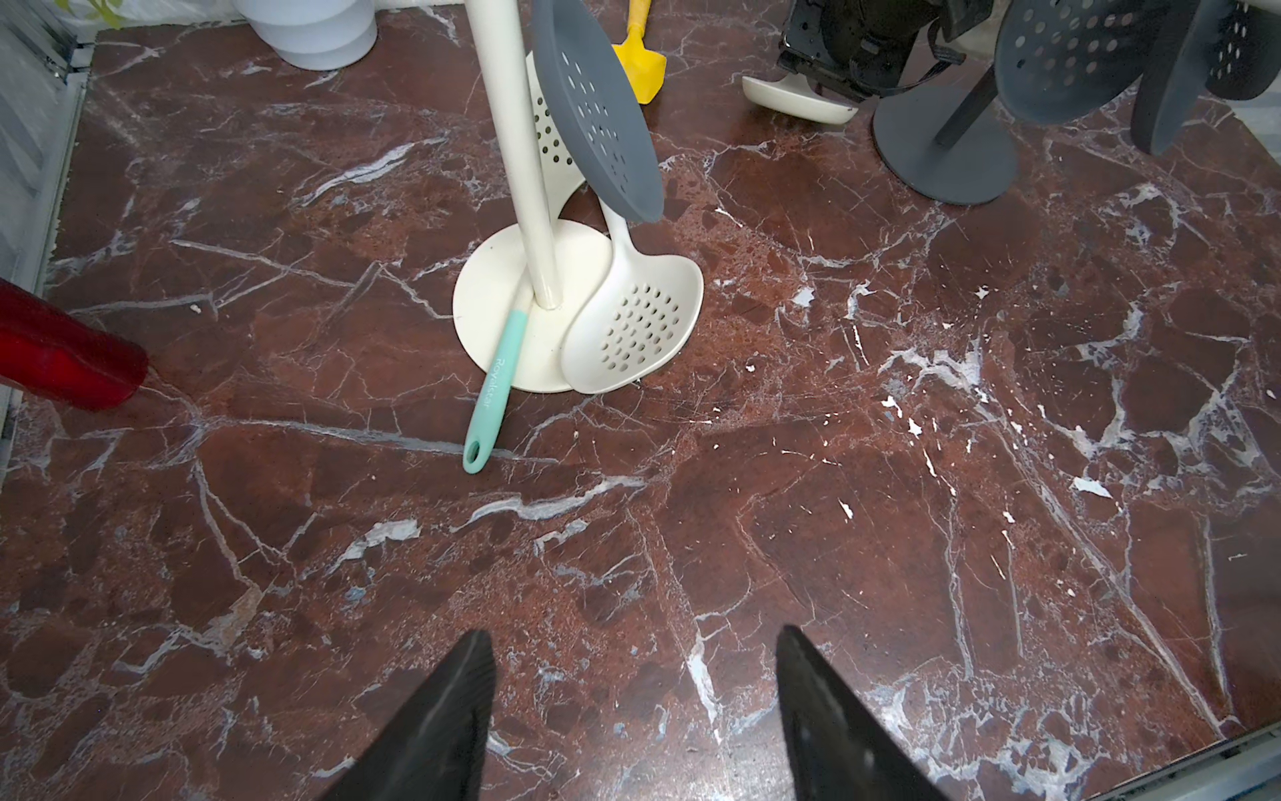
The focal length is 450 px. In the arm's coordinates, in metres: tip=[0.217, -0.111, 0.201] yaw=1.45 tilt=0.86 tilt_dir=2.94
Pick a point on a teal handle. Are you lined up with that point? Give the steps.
Teal handle: at (491, 404)
Going straight down, the gripper lands at: (605, 615)
Error right in the picture ≈ -0.079 m
Error up in the picture ≈ 0.119 m
Picture right, in the arm's axes = (cos(yaw), sin(yaw)) = (cos(1.45), sin(1.45)) = (0.121, 0.993)
Picture up, in the arm's axes = (-sin(yaw), cos(yaw)) = (-0.993, 0.121)
Move = error right · picture right + error up · picture up = -0.079 · (0.121, 0.993) + 0.119 · (-0.993, 0.121) = (-0.128, -0.064) m
New position = tip + move = (0.217, -0.111) + (-0.128, -0.064) = (0.089, -0.175) m
Distance to move = √((-0.128)² + (-0.064)²) = 0.143 m
Lined up (within 0.02 m)? 0.143 ≥ 0.02, so no
